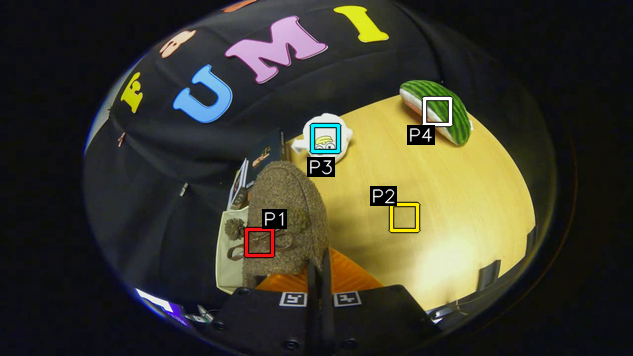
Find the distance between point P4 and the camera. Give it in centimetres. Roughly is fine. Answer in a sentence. As far as I can tell, point P4 is 29 centimeters from the camera.
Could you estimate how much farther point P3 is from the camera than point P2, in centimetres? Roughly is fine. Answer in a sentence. Compared with point P2, point P3 is farther from the lens by 14 centimeters.
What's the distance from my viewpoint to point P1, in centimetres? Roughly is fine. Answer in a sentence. As far as I can tell, point P1 is 11 centimeters from the camera.
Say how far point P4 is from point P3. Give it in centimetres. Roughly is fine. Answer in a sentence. A string stretched from point P4 to point P3 would measure 33 centimeters.
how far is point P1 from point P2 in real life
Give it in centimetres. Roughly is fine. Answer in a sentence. The distance from point P2 to point P1 is 32 centimeters.
